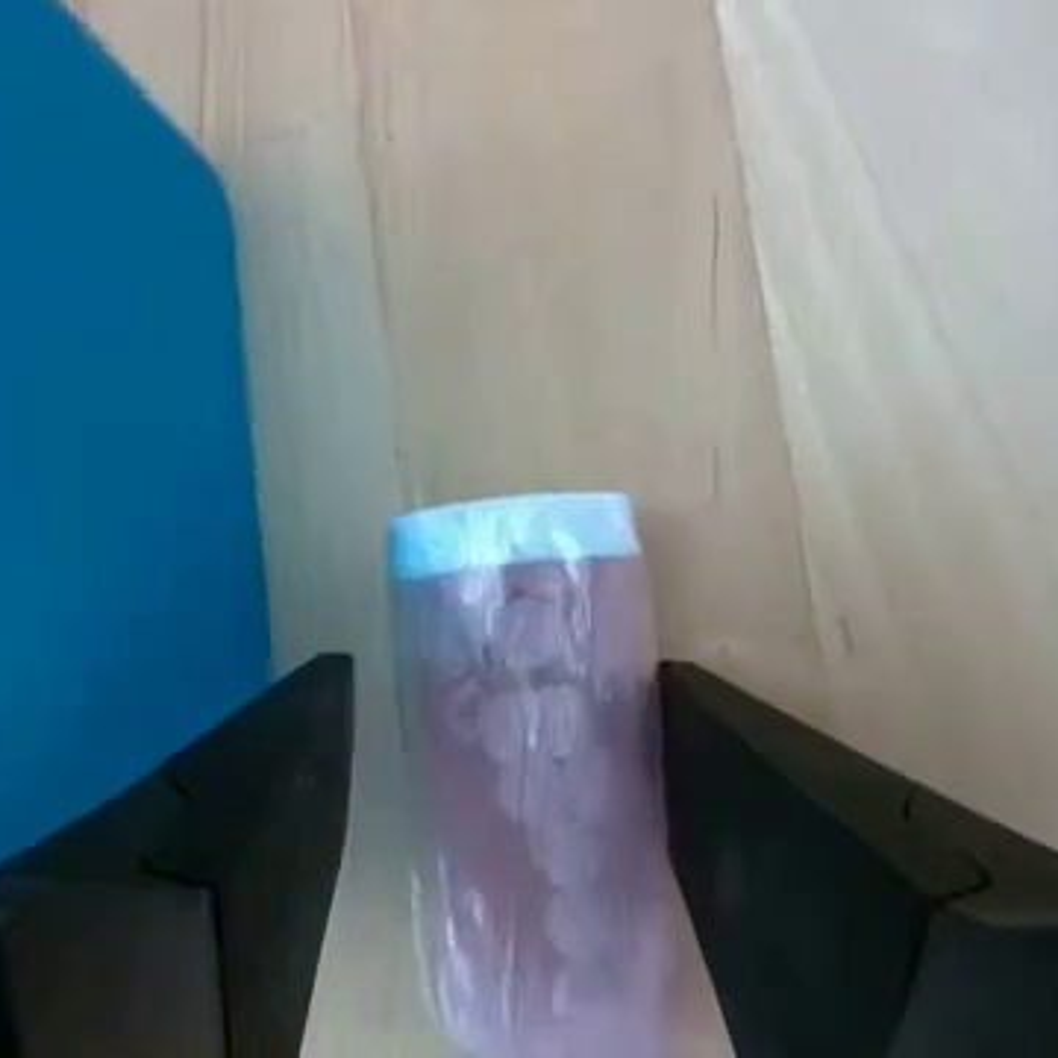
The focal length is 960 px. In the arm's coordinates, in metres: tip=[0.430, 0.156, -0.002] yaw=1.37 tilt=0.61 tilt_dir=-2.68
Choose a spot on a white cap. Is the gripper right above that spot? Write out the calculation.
White cap: at (551, 527)
Spot straight below the gripper: (508, 705)
Offset right in the picture ≈ 0.010 m
Offset up in the picture ≈ 0.018 m
Picture right, in the arm's axes = (cos(yaw), sin(yaw)) = (cos(1.37), sin(1.37)) = (0.199, 0.980)
Picture up, in the arm's axes = (-sin(yaw), cos(yaw)) = (-0.980, 0.199)
Move = offset right × picture right + offset up × picture up = 0.010 × (0.199, 0.980) + 0.018 × (-0.980, 0.199) = (-0.016, 0.013) m
New position = tip + move = (0.430, 0.156) + (-0.016, 0.013) = (0.414, 0.169) m
Distance to move = √((-0.016)² + 0.013²) = 0.021 m
Lined up (within 0.02 m)? 0.021 ≥ 0.02, so no
